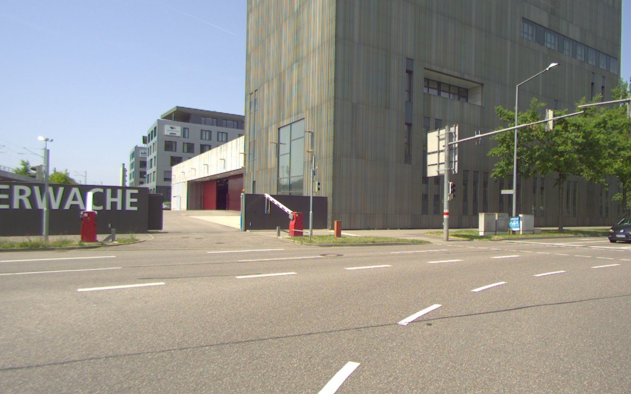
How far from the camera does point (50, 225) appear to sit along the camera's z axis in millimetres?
19127

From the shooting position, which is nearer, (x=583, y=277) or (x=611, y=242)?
(x=583, y=277)

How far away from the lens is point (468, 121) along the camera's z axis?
33.9m

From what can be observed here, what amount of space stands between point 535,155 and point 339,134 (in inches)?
545

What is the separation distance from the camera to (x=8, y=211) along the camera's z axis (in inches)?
722

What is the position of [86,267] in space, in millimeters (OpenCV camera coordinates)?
(-5729, 1693, 10113)

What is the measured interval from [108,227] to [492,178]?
26.6 m

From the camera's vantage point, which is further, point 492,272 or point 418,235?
point 418,235

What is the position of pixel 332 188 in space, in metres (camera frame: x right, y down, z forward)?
(1.16, -0.57, 26.98)

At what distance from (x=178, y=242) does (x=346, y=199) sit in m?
13.5

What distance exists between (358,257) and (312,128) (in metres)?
18.3

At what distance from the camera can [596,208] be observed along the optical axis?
4467cm

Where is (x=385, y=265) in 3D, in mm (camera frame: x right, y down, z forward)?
(1811, 1718, 10198)

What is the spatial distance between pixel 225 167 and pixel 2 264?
1484 inches

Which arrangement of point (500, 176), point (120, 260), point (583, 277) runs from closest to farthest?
point (583, 277) → point (120, 260) → point (500, 176)

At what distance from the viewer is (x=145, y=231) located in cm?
2091

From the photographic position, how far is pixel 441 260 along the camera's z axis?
11519 millimetres

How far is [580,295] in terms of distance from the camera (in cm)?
662

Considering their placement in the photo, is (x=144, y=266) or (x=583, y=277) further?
(x=144, y=266)

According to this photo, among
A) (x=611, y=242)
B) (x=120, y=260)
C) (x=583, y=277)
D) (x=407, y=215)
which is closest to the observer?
(x=583, y=277)

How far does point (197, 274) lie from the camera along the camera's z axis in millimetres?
9012

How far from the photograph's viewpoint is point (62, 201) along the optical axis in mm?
19317

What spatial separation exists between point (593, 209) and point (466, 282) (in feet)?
152
